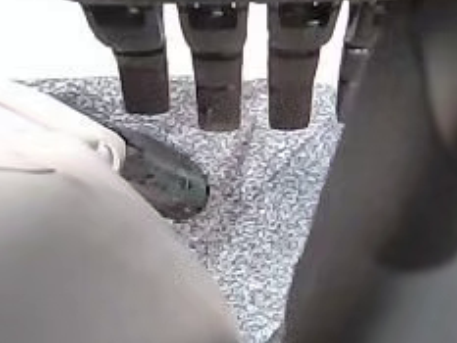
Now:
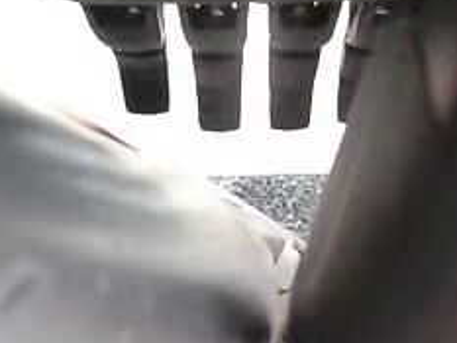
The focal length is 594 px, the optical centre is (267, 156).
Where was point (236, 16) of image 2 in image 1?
on the gripper
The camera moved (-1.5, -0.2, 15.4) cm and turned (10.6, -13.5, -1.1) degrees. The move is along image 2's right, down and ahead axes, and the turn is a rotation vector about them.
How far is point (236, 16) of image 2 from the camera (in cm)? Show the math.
Match in image 1: it moves with the camera, so can't triangulate
Depth by eye ~ 13.4 cm
